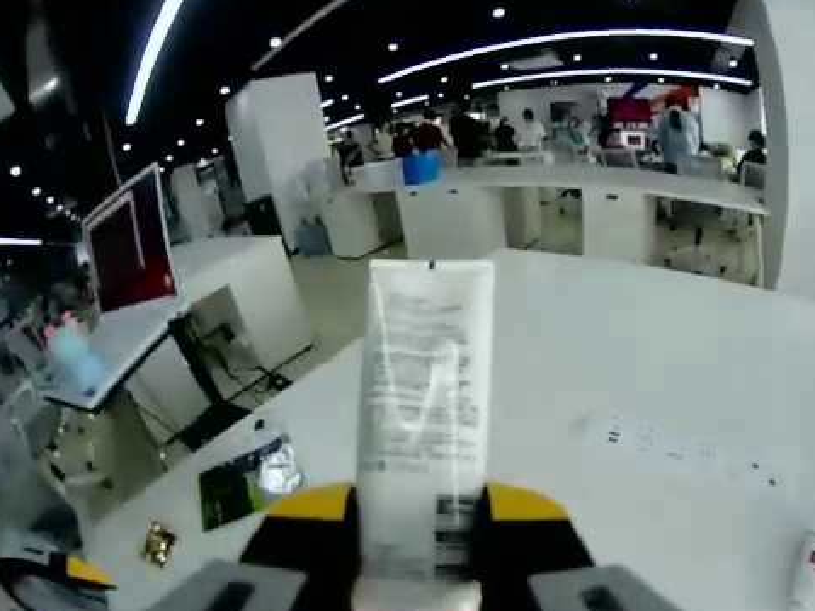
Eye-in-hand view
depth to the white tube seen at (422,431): 10.4 cm
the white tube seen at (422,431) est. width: 3.9 cm
